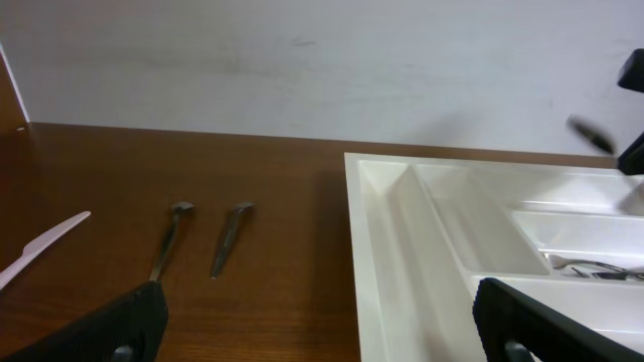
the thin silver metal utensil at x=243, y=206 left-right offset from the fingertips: left by 10.3 centimeters
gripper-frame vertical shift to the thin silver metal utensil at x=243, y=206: down by 14.1 centimeters
